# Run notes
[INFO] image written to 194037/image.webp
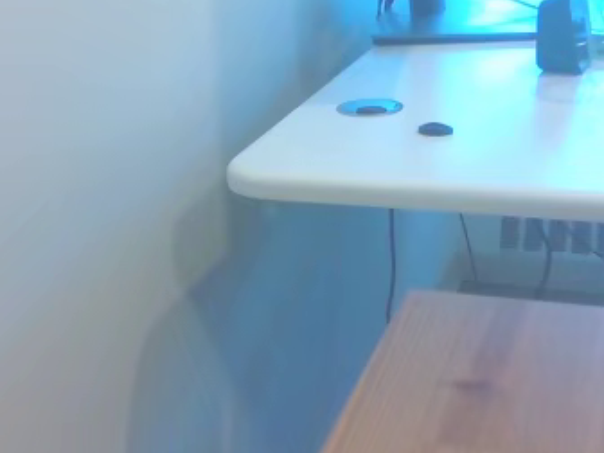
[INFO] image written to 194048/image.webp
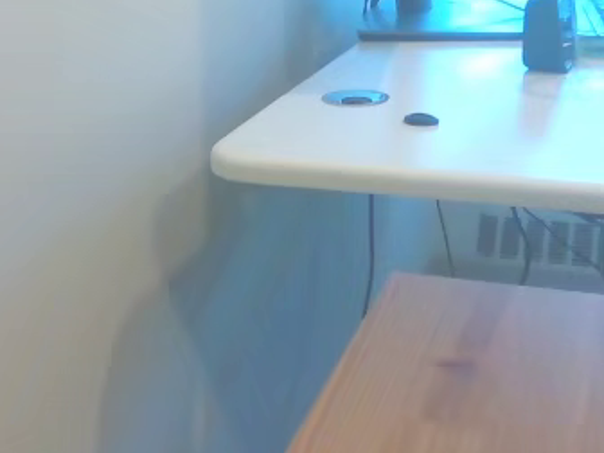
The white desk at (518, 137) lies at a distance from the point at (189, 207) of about 29.0 cm.
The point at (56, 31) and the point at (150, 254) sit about 23.5 cm from each other.
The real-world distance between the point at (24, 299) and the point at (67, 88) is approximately 14.6 cm.
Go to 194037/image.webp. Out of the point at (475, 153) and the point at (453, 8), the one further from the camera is the point at (453, 8).
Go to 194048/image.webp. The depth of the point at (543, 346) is 61.1 cm.
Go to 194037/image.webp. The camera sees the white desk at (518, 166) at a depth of 88.3 cm.
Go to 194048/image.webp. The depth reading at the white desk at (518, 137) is 92.4 cm.
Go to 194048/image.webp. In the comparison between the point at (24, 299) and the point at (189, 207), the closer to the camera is the point at (24, 299).
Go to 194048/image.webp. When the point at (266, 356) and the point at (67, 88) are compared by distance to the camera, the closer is the point at (67, 88).
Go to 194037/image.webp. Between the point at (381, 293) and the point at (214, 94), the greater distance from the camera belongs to the point at (381, 293).
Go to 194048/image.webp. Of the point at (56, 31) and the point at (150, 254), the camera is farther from the point at (150, 254).
